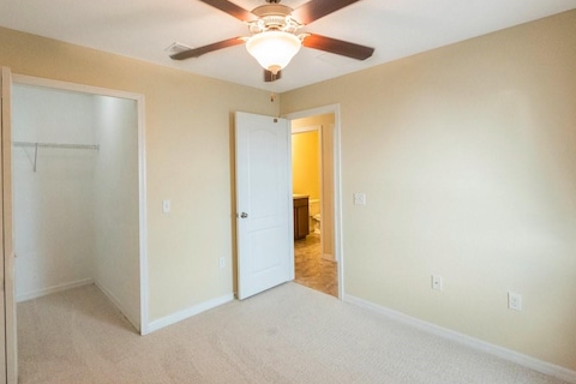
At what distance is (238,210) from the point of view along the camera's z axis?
10.5 ft

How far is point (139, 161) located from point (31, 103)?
197 centimetres

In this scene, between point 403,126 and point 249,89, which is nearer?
point 403,126

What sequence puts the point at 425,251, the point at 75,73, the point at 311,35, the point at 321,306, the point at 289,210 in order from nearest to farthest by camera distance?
the point at 311,35, the point at 75,73, the point at 425,251, the point at 321,306, the point at 289,210

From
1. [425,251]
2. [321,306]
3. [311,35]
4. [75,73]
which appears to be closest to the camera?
[311,35]

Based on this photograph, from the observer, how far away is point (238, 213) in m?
3.18

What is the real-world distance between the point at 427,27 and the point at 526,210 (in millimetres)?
1487

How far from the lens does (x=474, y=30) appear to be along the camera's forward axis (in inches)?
80.5

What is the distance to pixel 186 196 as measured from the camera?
287 cm

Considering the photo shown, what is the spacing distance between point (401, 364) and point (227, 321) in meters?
1.54

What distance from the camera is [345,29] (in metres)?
1.95

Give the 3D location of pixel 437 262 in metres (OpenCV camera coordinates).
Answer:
(1.28, 0.59, 2.54)

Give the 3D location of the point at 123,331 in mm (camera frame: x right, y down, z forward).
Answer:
(-1488, 1242, 2683)

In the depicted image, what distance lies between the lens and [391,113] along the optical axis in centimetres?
268

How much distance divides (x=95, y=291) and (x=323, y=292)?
9.13 ft

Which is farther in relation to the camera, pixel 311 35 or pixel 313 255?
pixel 313 255

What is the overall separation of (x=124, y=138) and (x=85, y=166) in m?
1.38

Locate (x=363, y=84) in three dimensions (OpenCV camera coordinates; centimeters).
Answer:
(76, -111, 285)

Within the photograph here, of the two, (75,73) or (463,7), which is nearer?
(463,7)

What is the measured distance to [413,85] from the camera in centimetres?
252

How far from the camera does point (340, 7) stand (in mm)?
1216

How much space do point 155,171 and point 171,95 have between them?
0.74 m

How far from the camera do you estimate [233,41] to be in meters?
1.49
